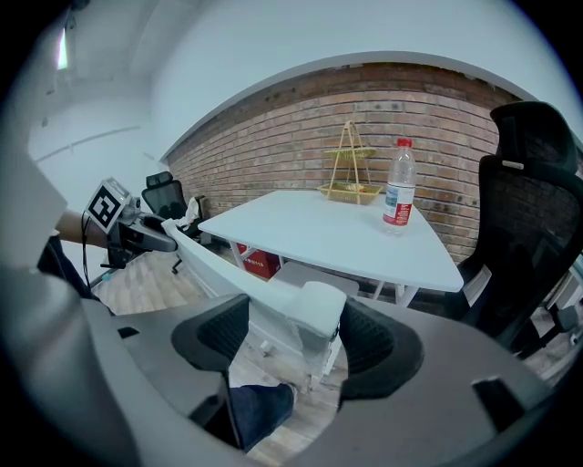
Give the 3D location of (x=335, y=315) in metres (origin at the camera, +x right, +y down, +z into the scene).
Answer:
(0.025, 0.049, 0.069)

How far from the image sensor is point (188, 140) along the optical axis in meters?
1.257

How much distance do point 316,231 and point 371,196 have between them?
0.280 meters

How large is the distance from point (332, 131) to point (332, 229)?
1.939 feet

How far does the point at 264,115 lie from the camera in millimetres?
758

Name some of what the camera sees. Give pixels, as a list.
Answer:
- ceiling light strip [63,47]

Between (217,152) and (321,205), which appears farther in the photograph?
(217,152)

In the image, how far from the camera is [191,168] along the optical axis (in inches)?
56.57

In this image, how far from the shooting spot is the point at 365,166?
0.636 m

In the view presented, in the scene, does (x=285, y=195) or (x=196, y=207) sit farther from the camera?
(x=196, y=207)

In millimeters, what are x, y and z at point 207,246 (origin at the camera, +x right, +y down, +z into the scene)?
(-1200, 254, 1769)

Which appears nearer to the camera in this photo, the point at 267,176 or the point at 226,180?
the point at 267,176

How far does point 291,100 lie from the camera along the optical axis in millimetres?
644

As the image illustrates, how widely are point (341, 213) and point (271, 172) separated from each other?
0.664 meters

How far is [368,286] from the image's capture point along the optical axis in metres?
0.920

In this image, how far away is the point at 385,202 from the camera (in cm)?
29.3

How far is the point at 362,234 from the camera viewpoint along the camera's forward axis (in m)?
0.326

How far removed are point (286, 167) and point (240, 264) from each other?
660 millimetres
